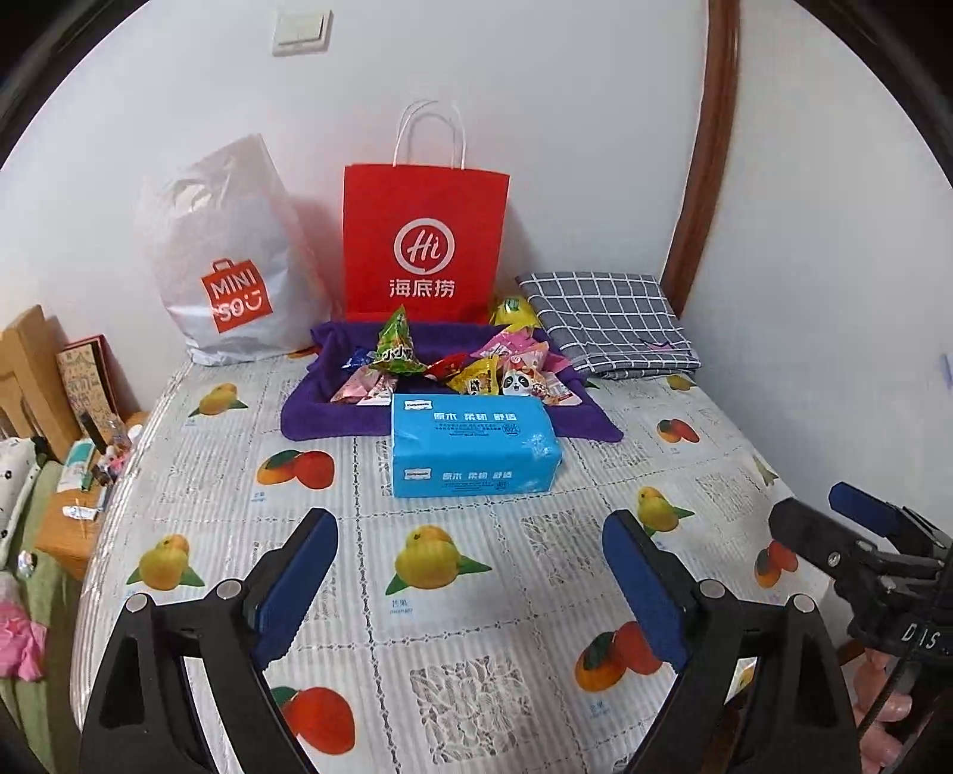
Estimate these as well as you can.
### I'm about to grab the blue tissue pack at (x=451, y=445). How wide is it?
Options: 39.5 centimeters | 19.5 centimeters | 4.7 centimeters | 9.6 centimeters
9.6 centimeters

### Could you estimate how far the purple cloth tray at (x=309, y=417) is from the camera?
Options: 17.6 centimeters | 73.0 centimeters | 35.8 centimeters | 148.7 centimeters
35.8 centimeters

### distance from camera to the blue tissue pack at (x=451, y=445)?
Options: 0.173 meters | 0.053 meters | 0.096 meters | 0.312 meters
0.312 meters

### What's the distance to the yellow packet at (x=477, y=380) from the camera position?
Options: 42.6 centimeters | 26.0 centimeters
42.6 centimeters

